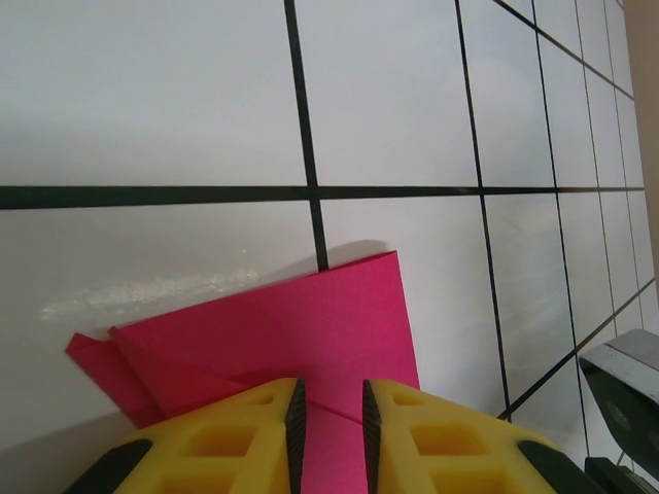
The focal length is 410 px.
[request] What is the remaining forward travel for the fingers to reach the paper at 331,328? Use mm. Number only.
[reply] 21
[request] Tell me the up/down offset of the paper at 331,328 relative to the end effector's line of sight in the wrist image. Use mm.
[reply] up 4
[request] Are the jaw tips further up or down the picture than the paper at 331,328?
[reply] down
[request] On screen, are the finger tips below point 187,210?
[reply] yes
